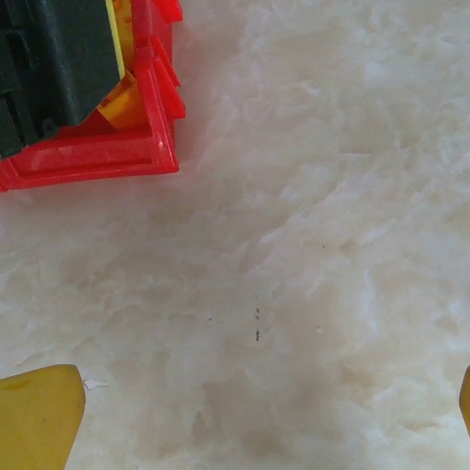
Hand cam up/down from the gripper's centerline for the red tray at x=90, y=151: Up.
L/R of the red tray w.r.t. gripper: Left.
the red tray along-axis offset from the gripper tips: 7.0 in.
